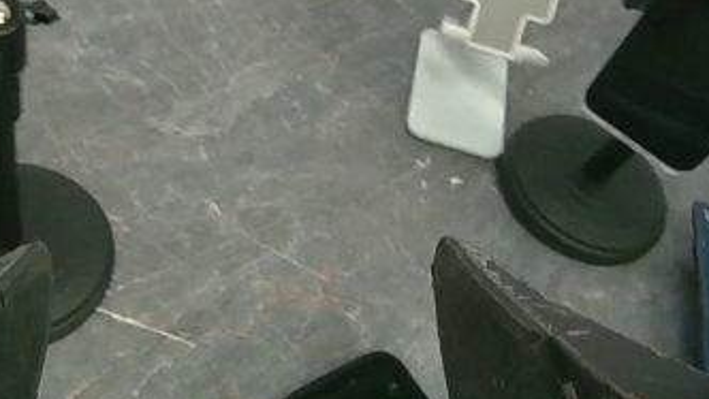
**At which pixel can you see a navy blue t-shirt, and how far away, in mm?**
This photo doesn't show any navy blue t-shirt.

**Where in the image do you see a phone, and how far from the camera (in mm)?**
699,26, 394 mm

